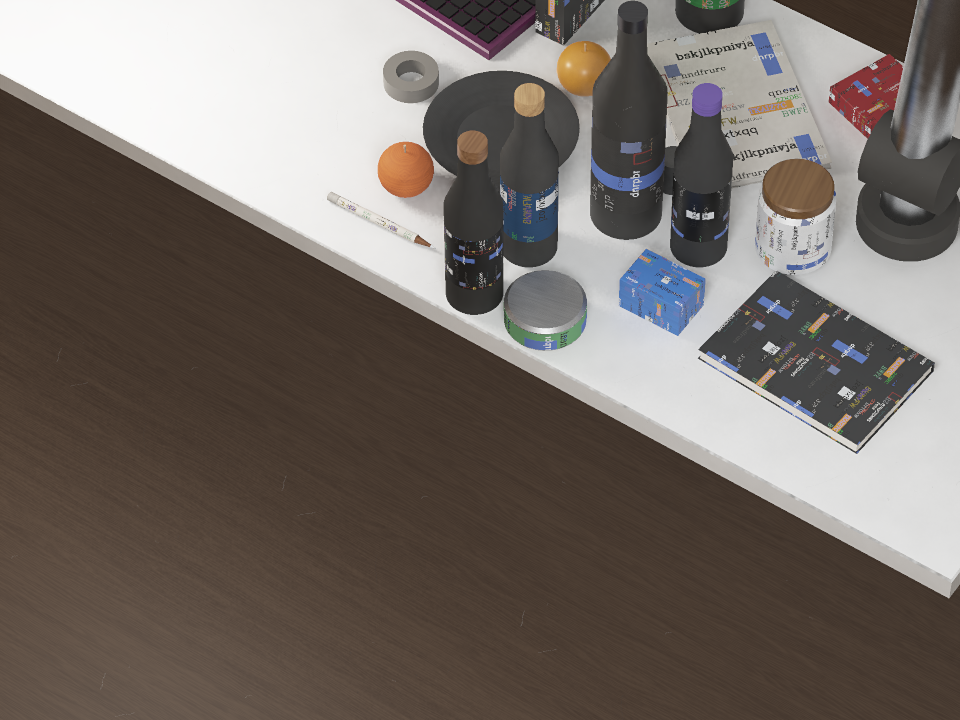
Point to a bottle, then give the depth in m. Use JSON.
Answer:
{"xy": [529, 183], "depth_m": 3.727}

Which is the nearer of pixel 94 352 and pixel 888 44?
pixel 94 352

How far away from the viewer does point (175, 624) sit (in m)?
4.289

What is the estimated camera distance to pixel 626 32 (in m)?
3.645

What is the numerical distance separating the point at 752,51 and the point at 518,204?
401 mm

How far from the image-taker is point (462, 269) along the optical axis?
12.258ft

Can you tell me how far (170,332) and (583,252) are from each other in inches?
34.62

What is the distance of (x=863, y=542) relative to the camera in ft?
11.871

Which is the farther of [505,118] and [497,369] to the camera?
[497,369]

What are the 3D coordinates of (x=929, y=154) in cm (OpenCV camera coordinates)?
(45.6, -20.9, 373.9)

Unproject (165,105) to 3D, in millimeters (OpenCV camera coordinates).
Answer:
(-339, -275, 3977)

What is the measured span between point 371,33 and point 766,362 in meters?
0.630

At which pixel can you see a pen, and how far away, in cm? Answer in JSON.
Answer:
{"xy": [377, 219], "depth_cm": 385.9}

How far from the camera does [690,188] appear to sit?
3.736 metres

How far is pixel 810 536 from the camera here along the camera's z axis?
4.361 metres

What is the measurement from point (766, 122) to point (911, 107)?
10.45 inches

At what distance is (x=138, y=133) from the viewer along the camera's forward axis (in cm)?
395.1

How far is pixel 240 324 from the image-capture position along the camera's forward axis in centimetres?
457.3

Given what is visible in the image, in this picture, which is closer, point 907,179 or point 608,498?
point 907,179
